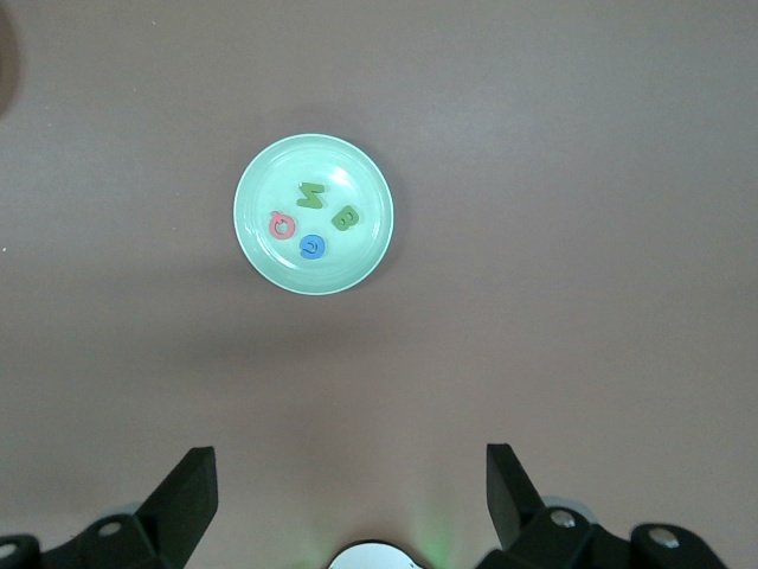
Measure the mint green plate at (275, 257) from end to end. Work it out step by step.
Actual size ≈ 19.9 cm
Edges: (314, 134), (314, 295)
Apparent size = 295 - 134 = 161 px
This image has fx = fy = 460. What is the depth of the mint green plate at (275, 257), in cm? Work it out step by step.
Depth = focal length · actual size / apparent size = 460 · 19.9 / 161 = 56.9 cm
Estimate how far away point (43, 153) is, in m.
0.58
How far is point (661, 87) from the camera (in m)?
0.55
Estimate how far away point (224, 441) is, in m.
0.67
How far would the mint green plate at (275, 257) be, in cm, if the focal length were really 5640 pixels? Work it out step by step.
Depth = focal length · actual size / apparent size = 5640 · 19.9 / 161 = 697.1 cm
